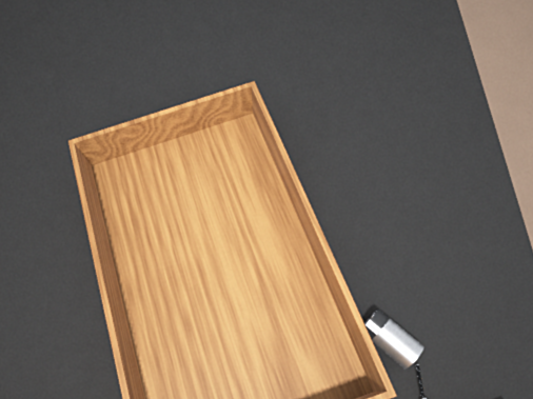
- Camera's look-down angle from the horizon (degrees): 65
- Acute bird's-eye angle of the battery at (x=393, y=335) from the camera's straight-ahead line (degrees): 48
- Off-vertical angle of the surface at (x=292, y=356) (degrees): 90
